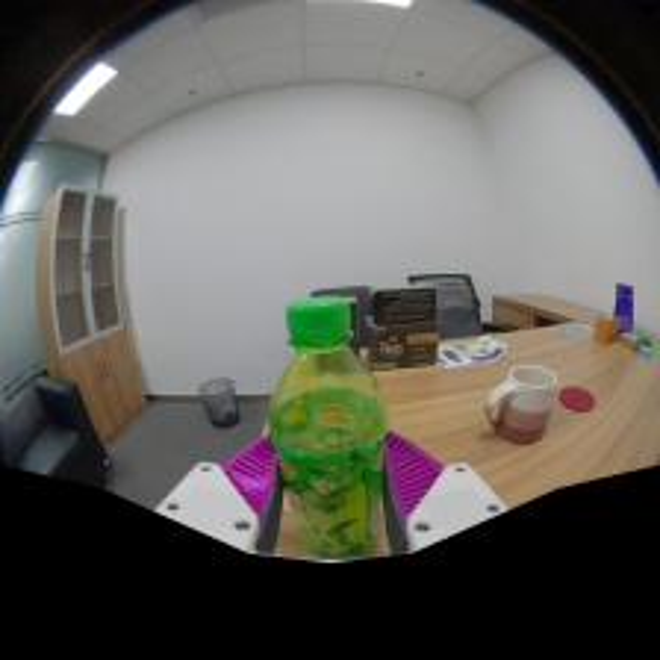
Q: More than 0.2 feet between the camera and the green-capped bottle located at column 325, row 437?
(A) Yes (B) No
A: (A) Yes
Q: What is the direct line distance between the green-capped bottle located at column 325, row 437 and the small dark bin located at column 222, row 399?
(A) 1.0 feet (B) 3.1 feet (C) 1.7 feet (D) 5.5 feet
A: (D) 5.5 feet
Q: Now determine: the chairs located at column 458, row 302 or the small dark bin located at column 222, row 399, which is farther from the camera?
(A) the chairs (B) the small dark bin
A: (B) the small dark bin
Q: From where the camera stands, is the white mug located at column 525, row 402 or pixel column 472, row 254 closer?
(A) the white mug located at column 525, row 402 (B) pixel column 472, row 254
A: (A) the white mug located at column 525, row 402
